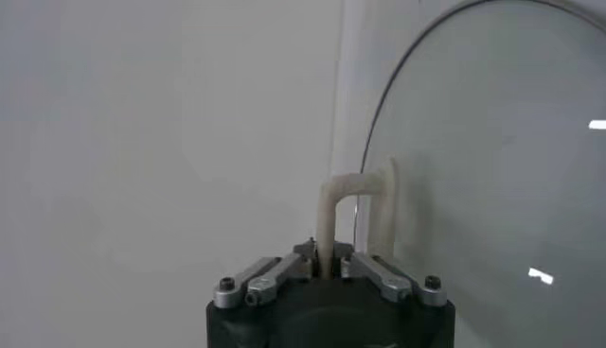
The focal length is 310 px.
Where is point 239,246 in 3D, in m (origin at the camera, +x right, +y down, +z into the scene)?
(-0.112, 0.121, 0.532)

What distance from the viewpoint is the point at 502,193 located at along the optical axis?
13.3 centimetres

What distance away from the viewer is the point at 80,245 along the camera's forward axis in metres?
0.501

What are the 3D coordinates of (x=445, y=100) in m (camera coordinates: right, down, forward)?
(0.082, -0.043, 0.180)

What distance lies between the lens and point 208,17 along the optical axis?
0.479 meters

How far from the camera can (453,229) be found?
0.550 ft

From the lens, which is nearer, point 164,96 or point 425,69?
point 425,69

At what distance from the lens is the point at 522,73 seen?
4.91 inches

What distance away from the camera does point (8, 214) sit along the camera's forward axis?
0.483 meters

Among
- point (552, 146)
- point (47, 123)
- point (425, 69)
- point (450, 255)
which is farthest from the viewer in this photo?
point (47, 123)

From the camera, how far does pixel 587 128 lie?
0.322 feet

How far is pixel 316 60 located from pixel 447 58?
1.158 feet

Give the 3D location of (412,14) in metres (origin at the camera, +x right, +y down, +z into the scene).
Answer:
(0.082, -0.122, 0.236)

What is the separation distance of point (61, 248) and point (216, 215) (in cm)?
25.3

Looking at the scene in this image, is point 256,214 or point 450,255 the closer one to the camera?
point 450,255

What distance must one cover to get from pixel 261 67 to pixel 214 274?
0.355 m

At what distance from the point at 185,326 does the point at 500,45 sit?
23.42 inches

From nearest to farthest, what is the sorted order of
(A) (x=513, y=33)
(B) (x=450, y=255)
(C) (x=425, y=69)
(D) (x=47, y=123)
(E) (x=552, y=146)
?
(E) (x=552, y=146) → (A) (x=513, y=33) → (B) (x=450, y=255) → (C) (x=425, y=69) → (D) (x=47, y=123)

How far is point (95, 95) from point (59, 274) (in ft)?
0.973

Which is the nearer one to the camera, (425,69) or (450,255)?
(450,255)

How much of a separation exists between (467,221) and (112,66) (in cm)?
52.7

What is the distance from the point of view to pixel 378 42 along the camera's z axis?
31.5 centimetres

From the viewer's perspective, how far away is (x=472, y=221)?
15.1cm
